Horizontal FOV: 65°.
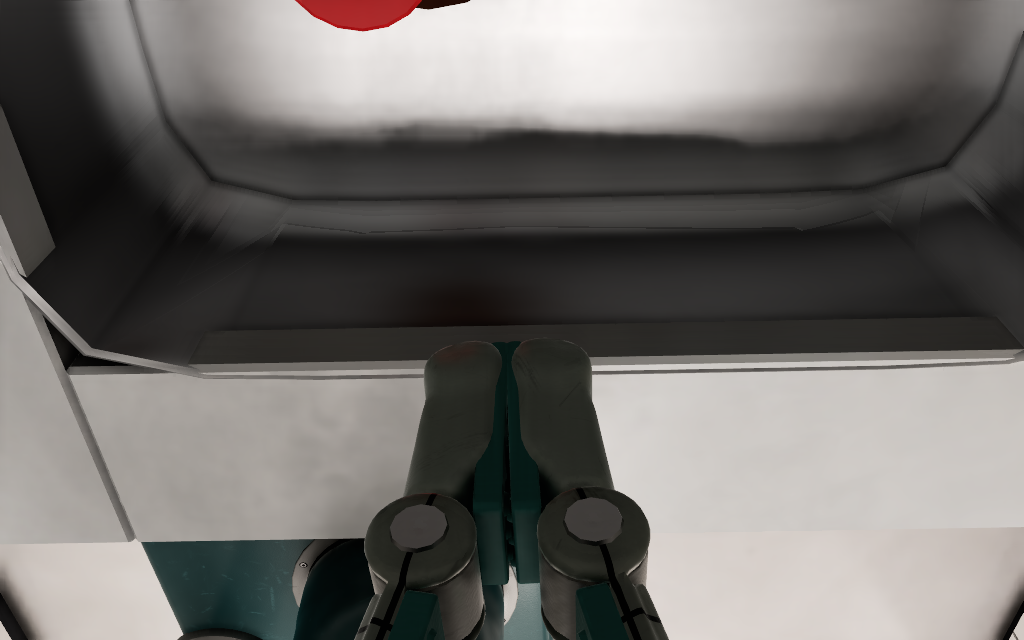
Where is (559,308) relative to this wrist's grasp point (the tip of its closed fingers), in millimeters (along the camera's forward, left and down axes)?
(330, -27, -22)

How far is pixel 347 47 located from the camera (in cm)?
50.5

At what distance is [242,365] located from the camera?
403 millimetres

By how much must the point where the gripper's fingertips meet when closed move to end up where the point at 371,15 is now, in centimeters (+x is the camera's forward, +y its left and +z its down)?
(7.7, 3.4, -8.9)

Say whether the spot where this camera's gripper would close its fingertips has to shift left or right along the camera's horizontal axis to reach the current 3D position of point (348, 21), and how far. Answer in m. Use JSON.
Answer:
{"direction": "left", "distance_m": 0.039}

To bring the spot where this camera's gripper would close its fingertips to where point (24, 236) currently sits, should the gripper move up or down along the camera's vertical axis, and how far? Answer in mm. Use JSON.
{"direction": "up", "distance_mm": 54}

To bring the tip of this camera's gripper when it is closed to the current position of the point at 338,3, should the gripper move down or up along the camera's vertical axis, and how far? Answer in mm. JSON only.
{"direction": "up", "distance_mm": 91}

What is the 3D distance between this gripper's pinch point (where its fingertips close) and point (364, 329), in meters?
0.32

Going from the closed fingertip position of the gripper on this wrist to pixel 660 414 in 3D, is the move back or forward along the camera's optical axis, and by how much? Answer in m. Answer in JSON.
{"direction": "forward", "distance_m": 0.301}

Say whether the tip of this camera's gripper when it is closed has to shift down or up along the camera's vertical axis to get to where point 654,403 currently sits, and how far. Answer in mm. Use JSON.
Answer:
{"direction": "down", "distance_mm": 28}

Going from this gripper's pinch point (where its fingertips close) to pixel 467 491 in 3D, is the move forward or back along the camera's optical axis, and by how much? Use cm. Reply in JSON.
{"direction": "back", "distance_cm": 1.8}

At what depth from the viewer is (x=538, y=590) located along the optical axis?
60.0 cm

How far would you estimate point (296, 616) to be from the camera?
0.62 metres

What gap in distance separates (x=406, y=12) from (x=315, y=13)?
0.02 metres

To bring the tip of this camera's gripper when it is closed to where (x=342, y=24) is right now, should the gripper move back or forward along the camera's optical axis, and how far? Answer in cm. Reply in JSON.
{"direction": "forward", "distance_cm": 7.8}

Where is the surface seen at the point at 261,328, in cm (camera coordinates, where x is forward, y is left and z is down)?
(43.5, 13.5, 0.5)

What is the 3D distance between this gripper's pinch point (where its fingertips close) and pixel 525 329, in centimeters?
30.5

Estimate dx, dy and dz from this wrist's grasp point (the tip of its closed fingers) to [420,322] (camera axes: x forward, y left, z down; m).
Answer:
(0.321, 0.049, -0.014)
